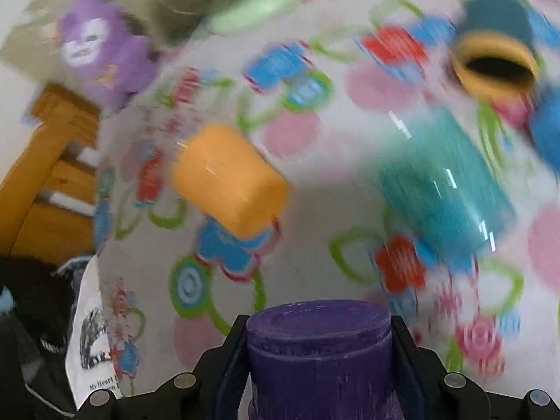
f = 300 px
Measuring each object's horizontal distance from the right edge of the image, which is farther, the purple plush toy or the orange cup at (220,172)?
The purple plush toy
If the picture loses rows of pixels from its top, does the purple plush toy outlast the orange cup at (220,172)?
No
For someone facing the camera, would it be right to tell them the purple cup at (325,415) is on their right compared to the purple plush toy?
No
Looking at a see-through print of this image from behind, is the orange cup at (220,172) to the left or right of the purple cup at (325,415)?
Right
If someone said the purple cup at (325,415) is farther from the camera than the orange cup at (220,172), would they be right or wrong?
Wrong
